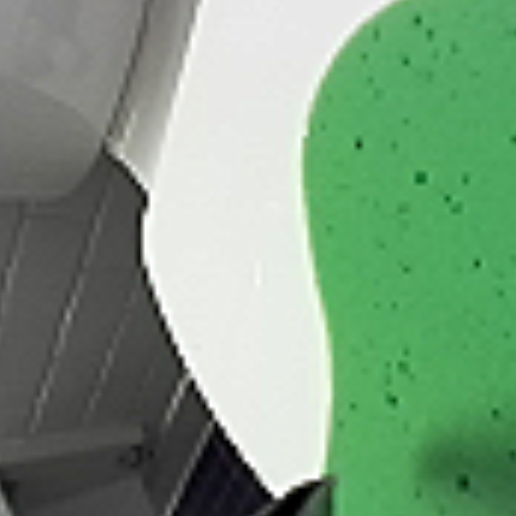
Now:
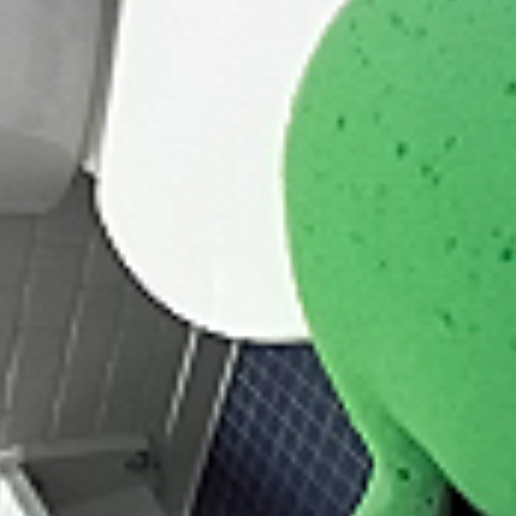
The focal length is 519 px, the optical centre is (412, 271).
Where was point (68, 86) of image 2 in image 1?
[111, 56]
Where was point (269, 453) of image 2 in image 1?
hidden
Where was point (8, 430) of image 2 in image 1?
out of view
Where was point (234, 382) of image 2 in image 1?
hidden
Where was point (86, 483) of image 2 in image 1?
[68, 482]
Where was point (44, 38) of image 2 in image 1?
out of view
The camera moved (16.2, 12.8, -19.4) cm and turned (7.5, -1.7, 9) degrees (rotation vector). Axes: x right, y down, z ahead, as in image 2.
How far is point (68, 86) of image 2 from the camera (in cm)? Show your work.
Match in image 1: (111, 56)
Lens distortion: small
With the camera's turn undone = (111, 56) rotated by (-7.5, 1.7, -9) degrees = (119, 179)
Shift in y = 179 - 86 = 93 px
Pixels from centre = 179 - 271 = -92 px
Depth = (focal length · move down - pixels from centre · move ahead) / shift = (519 · 12.8 - (-92) · (-19.4)) / 93 = (6643.2 - 1784.8) / 93 = 4858.4 / 93 = 52.2 cm
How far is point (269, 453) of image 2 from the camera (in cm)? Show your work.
Match in image 1: hidden, so can't triangulate
Depth by eye ≈ 112.7 cm
